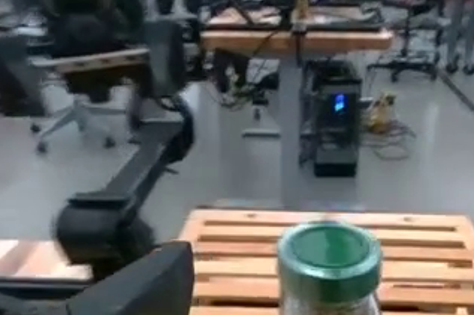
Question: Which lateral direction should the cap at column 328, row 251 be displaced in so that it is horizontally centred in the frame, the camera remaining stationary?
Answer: left

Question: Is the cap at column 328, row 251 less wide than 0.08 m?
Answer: Yep

